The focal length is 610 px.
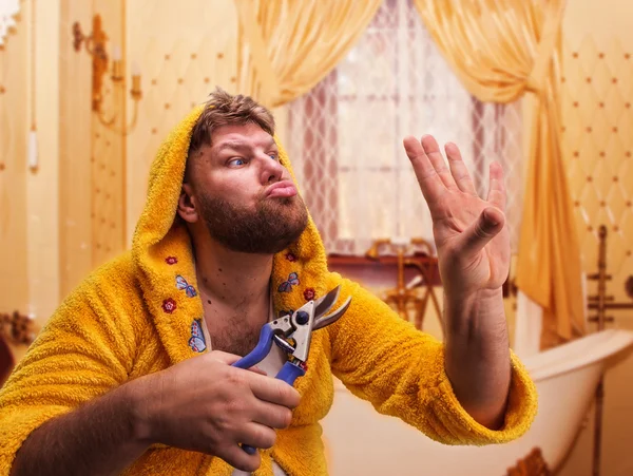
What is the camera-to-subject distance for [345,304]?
0.78m

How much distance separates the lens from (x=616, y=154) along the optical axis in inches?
112

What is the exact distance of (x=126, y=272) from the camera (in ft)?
3.24

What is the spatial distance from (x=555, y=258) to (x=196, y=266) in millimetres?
2082

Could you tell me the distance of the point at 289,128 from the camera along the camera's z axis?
307 centimetres

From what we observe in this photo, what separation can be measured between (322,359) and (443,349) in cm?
21

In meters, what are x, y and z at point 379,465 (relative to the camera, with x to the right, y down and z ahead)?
(0.20, 0.73, 1.94)

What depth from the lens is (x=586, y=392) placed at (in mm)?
2277

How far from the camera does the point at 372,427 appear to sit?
6.40 ft

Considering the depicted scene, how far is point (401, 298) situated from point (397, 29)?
133 centimetres

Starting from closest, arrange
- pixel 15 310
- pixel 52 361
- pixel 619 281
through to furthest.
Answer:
pixel 52 361, pixel 15 310, pixel 619 281

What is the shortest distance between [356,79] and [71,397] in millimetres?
2453

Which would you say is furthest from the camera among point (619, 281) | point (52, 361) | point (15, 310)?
point (619, 281)

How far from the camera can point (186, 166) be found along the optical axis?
103cm

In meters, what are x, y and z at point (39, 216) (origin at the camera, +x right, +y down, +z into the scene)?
(-1.12, -0.09, 2.45)

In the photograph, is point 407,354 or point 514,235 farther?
point 514,235

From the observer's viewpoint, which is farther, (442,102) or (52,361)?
(442,102)

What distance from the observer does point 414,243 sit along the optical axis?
2959 mm

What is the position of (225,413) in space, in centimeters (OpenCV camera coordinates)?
(-10, 19, 67)

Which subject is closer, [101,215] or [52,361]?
[52,361]

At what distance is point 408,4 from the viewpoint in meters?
3.03

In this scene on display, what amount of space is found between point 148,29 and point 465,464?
2.55 metres

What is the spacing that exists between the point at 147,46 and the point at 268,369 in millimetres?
2710
